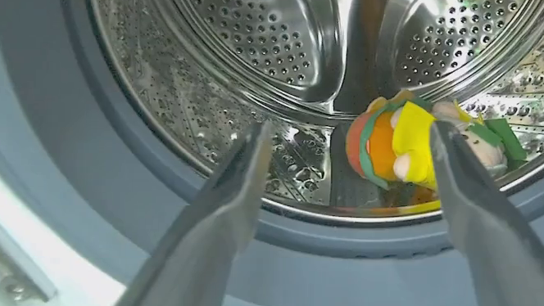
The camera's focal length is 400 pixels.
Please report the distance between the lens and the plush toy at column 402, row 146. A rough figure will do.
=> 37 cm
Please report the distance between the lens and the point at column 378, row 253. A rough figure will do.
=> 28 cm
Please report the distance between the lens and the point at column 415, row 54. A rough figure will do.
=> 52 cm
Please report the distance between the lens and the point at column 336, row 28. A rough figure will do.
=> 51 cm
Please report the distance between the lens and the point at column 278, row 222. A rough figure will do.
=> 29 cm
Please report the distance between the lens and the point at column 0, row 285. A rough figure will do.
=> 24 cm
